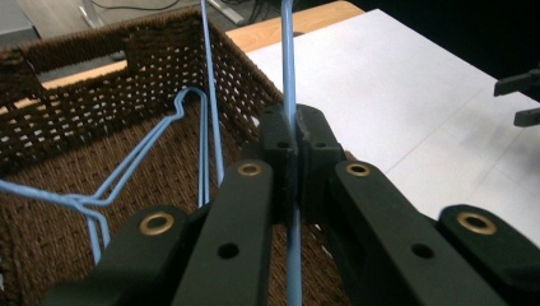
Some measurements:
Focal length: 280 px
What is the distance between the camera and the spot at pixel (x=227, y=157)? 33.2 cm
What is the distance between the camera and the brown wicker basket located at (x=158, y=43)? 30.4 cm
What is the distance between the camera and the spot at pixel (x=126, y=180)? 28.7 cm
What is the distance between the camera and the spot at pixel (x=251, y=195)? 6.9 cm
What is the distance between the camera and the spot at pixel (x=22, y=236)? 24.5 cm
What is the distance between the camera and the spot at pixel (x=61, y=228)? 25.4 cm
